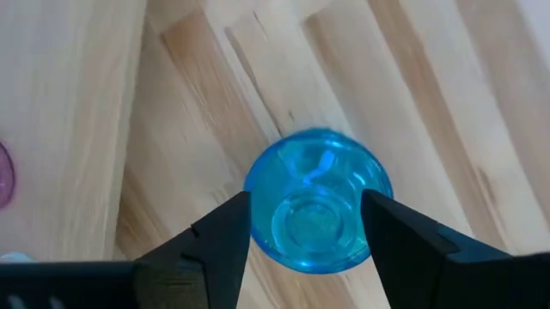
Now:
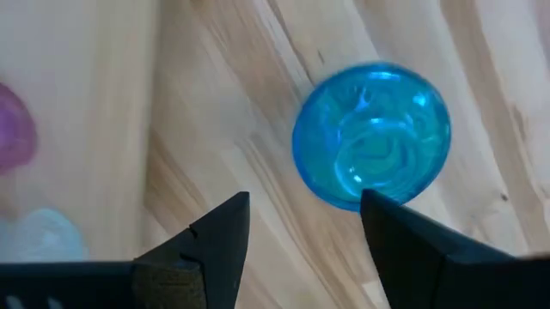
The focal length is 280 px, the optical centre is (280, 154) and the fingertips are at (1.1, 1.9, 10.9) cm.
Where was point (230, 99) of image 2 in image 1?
[205, 150]
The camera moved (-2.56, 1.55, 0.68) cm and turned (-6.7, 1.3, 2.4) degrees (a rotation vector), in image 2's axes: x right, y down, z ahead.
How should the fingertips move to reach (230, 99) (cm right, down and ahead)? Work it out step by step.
Same point in image 1: (205, 150)
Lens distortion: small
Without the rotation = (205, 150) rotated by (6.7, -1.3, -2.4) degrees = (197, 120)
Disparity in x = 197 − 230 = -33 px
Pixels from centre = 197 − 280 = -83 px
Depth = (focal length × move right − pixels from centre × move ahead) ÷ disparity = (280 × (-2.56) − (-83) × 0.68) ÷ (-33) = (-716.8 − (-56.44)) ÷ (-33) = -660.36 ÷ (-33) = 20.0 cm
Right of the camera = (x − centre x) × depth ÷ focal length = (230 − 280) × 20.0 ÷ 280 = -3.6 cm
Down from the camera = (y − centre y) × depth ÷ focal length = (99 − 154) × 20.0 ÷ 280 = -3.9 cm
From the fingertips = (right, down, depth) − fingertips = (-3.6, -3.9, 20.0) − (1.1, 1.9, 10.9) = (-4.7, -5.8, 9.1) cm
Between the fingers? no
